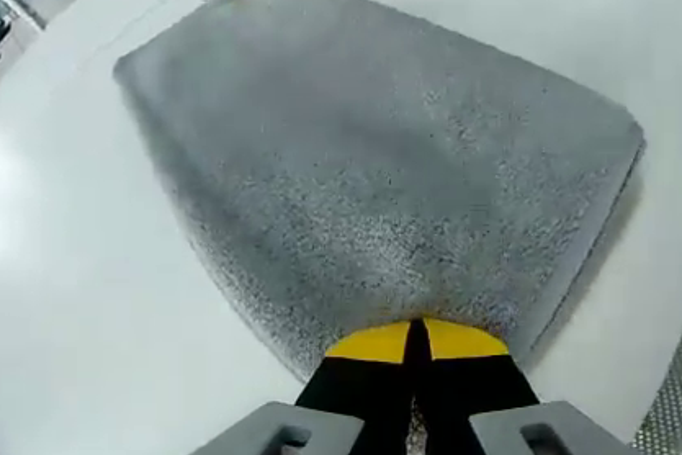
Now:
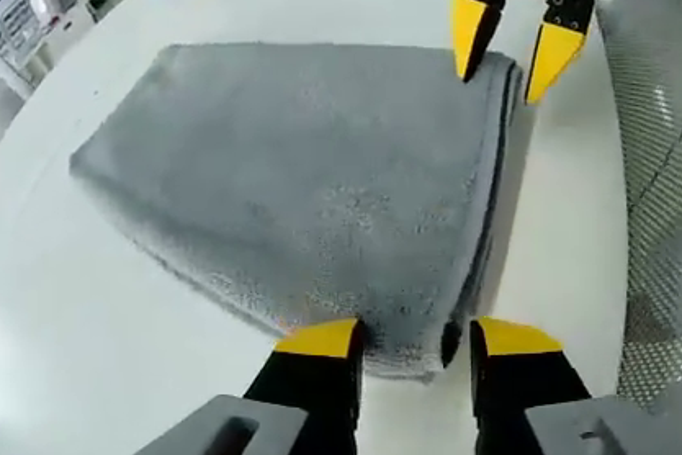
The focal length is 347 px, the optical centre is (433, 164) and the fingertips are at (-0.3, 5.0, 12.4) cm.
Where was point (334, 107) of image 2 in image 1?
[426, 103]
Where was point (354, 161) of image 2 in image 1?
[433, 173]
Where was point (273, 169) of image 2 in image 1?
[334, 150]
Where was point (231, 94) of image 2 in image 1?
[312, 45]
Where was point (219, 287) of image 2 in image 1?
[224, 281]
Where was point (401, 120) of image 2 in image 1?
[501, 145]
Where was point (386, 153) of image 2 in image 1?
[475, 177]
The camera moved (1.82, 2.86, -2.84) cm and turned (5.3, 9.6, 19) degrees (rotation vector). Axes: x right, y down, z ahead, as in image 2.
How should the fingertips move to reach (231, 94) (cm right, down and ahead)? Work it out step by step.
Match in image 1: (312, 45)
Lens distortion: too large to triangulate
Depth by eye: about 22.1 cm
Right of the camera: about -14.8 cm
Down from the camera: about -5.2 cm
Offset = (right, down, depth) - fingertips = (-14.8, -5.2, 22.1) - (-0.3, 5.0, 12.4) = (-14.5, -10.2, 9.7) cm
Between the fingers? no
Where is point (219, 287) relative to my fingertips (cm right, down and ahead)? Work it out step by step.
Match in image 1: (224, 281)
Lens distortion: large, but it mostly cancels out here
Corrected for the turn = (224, 281) rotated by (-5.3, -9.6, -19) degrees = (190, 418)
Parallax in y = 418 - 287 = 131 px
Pixels from centre = 418 - 164 = 254 px
Depth = (focal length * move down - pixels from centre * move ahead) / parallax = (347 * 2.86 - 254 * (-2.84)) / 131 = (992.42 - (-721.36)) / 131 = 1713.78 / 131 = 13.1 cm
Right of the camera: about -9.8 cm
Down from the camera: about 5.7 cm
Offset = (right, down, depth) - fingertips = (-9.8, 5.7, 13.1) - (-0.3, 5.0, 12.4) = (-9.5, 0.7, 0.7) cm
Between the fingers? no
